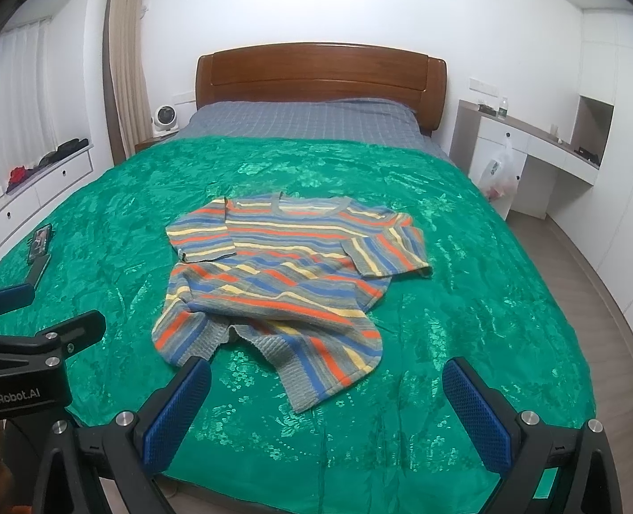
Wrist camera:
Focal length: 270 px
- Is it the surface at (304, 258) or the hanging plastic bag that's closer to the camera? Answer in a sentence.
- Of the surface at (304, 258) and the hanging plastic bag, the shallower in depth is the surface at (304, 258).
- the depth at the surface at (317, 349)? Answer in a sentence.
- The distance between the lens and the surface at (317, 349) is 0.267 m.
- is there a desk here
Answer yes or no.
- Yes.
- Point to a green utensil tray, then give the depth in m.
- I don't see any green utensil tray in this image.
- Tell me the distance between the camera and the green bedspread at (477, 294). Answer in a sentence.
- The distance from the camera to the green bedspread at (477, 294) comes out to 0.368 m.
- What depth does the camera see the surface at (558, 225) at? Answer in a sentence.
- The surface at (558, 225) lies at roughly 1.646 m from the camera.
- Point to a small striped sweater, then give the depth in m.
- (282, 277), 0.348 m
